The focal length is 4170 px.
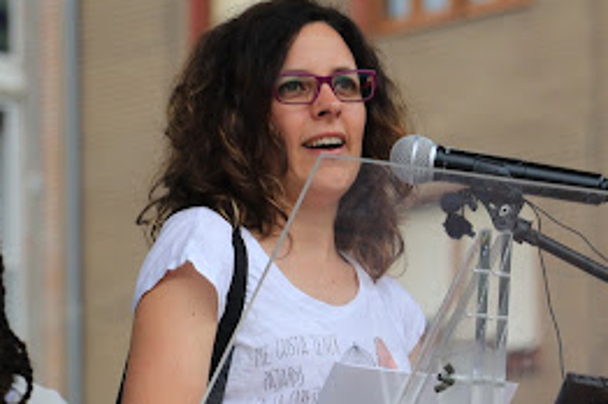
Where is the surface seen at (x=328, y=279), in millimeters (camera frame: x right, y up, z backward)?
(36, -114, -6116)

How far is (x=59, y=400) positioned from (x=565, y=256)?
101 inches

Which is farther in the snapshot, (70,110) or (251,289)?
(70,110)

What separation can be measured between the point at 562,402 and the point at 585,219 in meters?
0.25

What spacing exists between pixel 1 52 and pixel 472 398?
1421 centimetres

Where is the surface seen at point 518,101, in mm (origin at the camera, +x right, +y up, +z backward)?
(822, 386, -15983)

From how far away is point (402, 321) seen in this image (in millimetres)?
6159

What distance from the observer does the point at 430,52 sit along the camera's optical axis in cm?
1657

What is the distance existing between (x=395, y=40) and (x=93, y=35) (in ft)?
8.22

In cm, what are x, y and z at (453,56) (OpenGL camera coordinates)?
(59, 58, -1657)

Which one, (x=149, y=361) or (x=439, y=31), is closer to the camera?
(x=149, y=361)

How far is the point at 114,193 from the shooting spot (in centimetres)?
1871

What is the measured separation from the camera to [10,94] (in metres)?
19.8

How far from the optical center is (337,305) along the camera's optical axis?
6071 mm

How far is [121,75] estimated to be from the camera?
18.8 metres

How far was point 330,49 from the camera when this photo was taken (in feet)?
20.8

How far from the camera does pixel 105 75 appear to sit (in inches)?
749

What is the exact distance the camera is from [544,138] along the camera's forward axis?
578 inches

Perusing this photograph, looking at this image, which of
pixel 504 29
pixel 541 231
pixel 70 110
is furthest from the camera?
pixel 70 110

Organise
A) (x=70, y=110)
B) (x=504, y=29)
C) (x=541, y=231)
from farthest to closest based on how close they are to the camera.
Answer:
(x=70, y=110)
(x=504, y=29)
(x=541, y=231)

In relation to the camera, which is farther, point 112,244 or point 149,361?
point 112,244

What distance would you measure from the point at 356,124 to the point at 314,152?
109 millimetres

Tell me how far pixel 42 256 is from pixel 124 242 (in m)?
0.66
